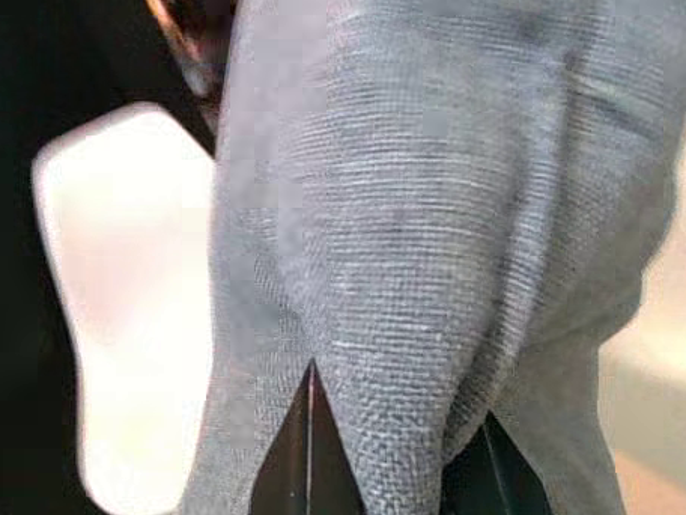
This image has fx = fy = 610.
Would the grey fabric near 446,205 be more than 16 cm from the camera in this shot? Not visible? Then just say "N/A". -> no
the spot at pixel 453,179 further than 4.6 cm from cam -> yes
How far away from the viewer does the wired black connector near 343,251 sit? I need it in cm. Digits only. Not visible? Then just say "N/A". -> N/A
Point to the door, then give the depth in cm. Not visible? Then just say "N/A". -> N/A
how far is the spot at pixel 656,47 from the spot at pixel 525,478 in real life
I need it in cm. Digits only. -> 6.5
